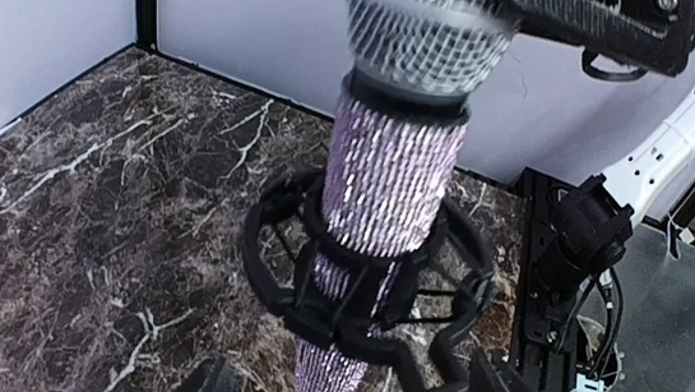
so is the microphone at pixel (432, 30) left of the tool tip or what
Nope.
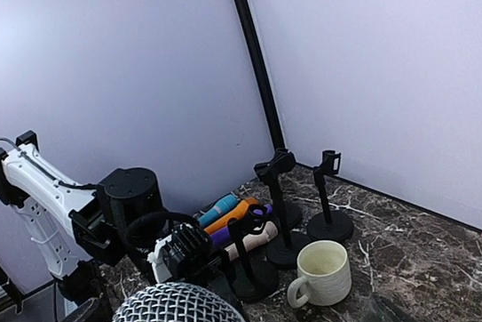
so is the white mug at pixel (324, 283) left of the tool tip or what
Nope.
